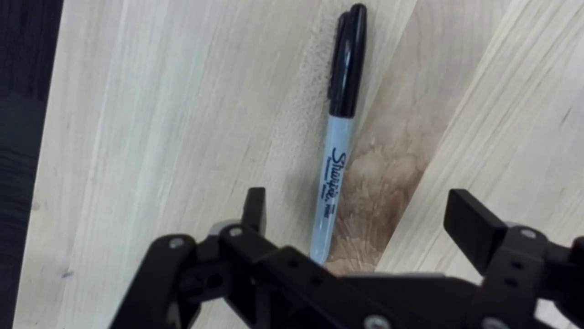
Does the whole pen at <335, 137> lie farther from the camera than point <485, 294>?
Options: Yes | No
Yes
Does point <282, 39> lie farther from the camera than point <532, 151>?
Options: No | Yes
No
Does point <87, 246> lie farther from the camera than point <29, 66>?
Options: Yes | No
No
Please determine how far apart point <282, 39> and the whole pen at <335, 137> are.
Options: 2.1 inches | 5.6 inches | 3.4 inches | 9.0 inches
2.1 inches
distance from camera to point <398, 84>?
Options: 6.7 inches | 13.0 inches
6.7 inches
Not the pixel distance, the real one: how far is point <163, 204> from point <87, 246>?
Options: 3.7 inches | 1.2 inches | 2.1 inches
2.1 inches
